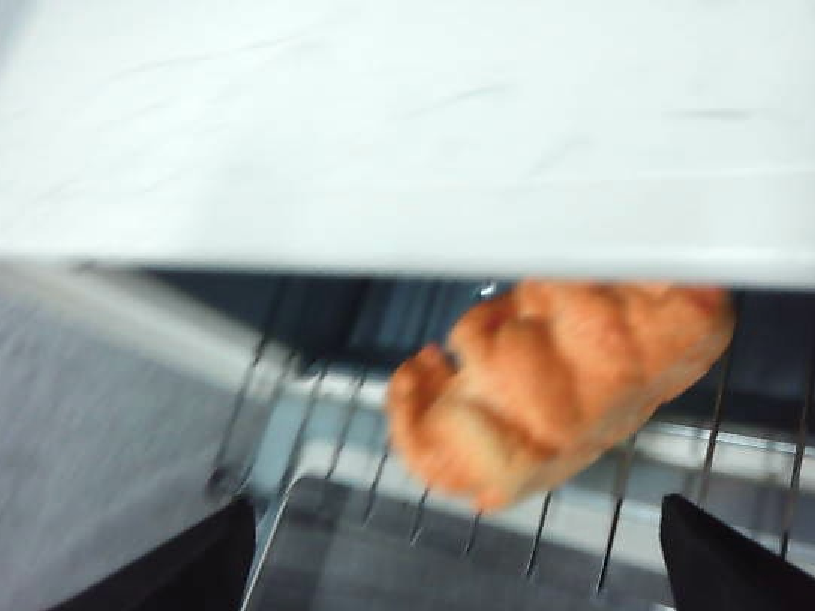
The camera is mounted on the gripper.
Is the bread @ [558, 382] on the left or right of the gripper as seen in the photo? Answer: right
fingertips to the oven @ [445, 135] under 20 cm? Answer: yep
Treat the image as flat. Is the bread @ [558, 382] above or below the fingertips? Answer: above
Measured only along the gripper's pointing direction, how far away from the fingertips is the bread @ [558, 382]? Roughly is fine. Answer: 6 cm
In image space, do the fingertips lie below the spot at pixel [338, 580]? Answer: nope
